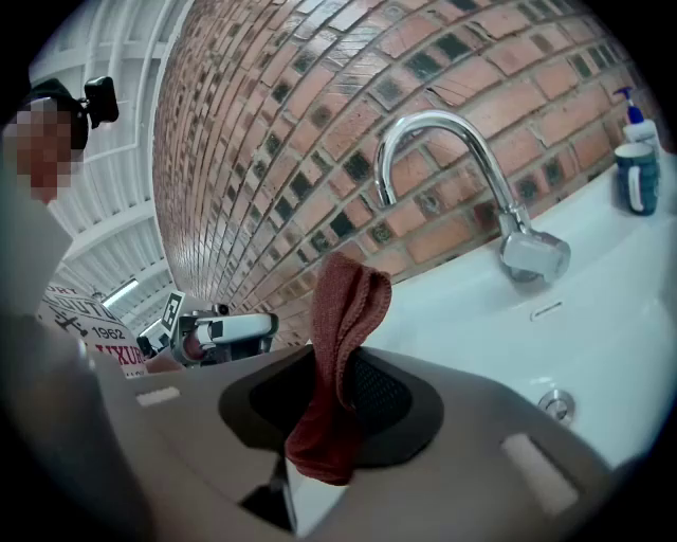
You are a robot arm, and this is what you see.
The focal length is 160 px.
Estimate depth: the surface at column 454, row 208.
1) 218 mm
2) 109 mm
1)
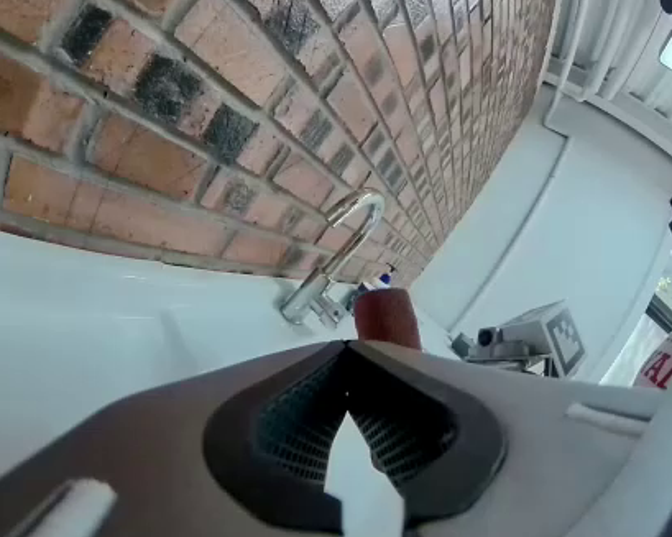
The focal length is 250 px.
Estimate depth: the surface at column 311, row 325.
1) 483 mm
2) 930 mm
1)
